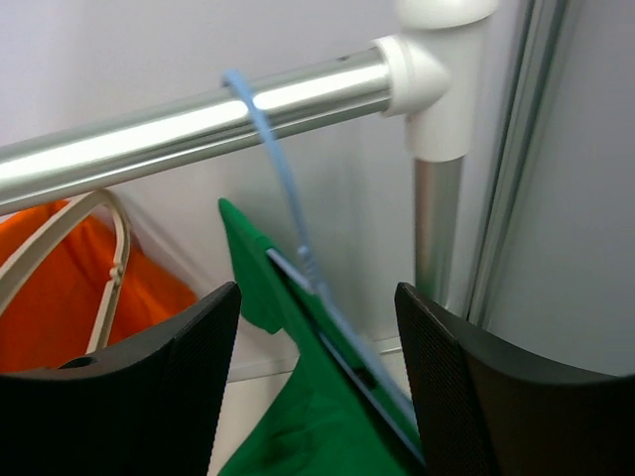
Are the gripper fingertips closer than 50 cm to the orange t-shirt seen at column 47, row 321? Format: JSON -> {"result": true}
